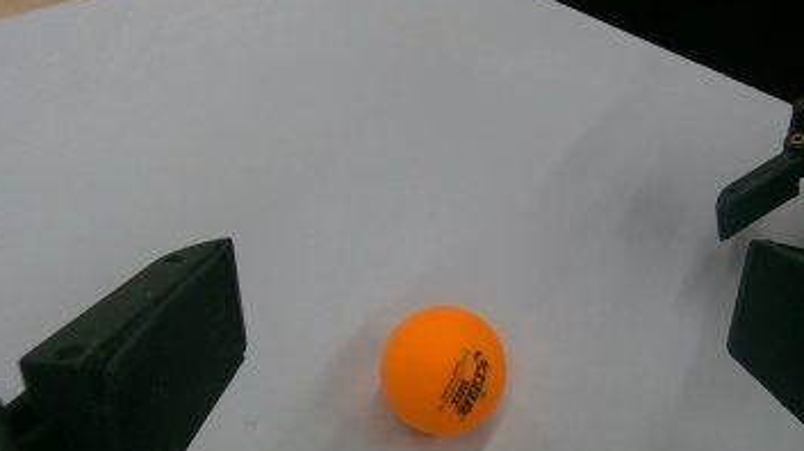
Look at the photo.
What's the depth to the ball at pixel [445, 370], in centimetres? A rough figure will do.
14cm
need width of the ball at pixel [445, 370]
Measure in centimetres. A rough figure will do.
4cm
